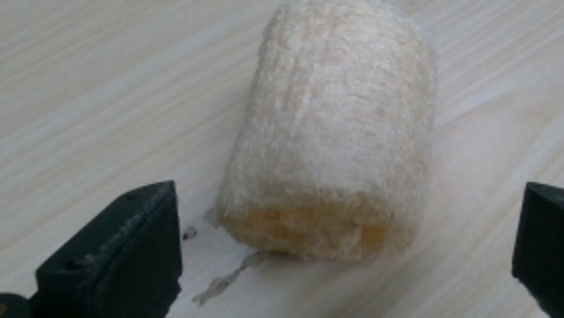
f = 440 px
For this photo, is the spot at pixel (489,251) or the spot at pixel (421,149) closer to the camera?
The spot at pixel (421,149)
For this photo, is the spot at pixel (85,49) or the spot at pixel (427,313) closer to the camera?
The spot at pixel (427,313)
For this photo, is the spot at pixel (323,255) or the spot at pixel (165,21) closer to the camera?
The spot at pixel (323,255)
